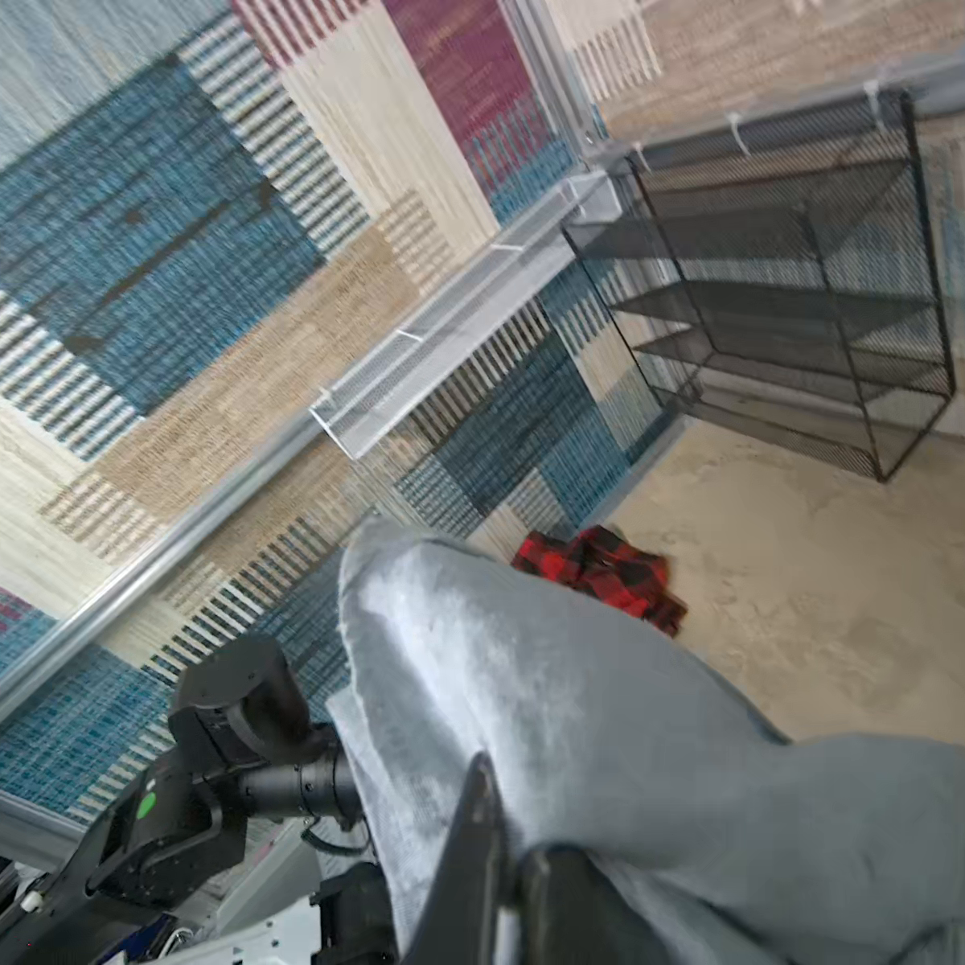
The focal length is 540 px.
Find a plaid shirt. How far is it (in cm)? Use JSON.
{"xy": [620, 574], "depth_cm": 68.6}
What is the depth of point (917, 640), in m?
0.503
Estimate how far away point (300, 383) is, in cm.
64.9
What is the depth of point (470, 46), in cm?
64.3
